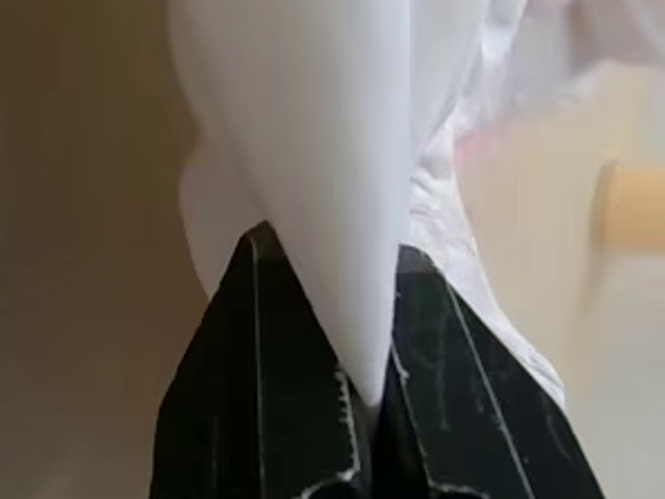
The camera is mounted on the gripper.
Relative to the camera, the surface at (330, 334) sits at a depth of 2.7 inches.
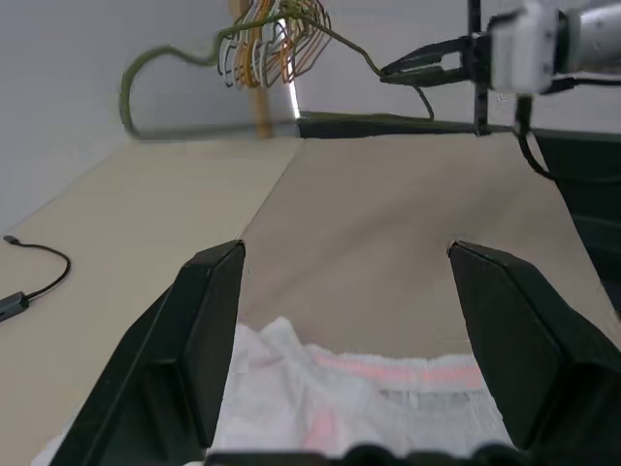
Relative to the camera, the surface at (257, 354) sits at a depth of 12.5 inches.
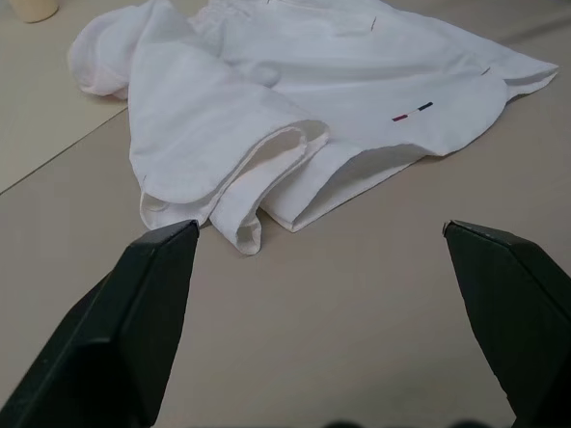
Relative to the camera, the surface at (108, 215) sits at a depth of 11.4 inches.
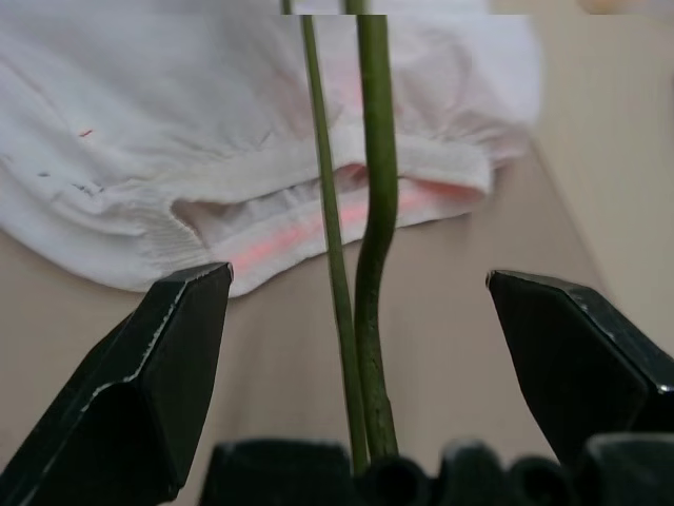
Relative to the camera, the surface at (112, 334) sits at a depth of 2.6 inches.
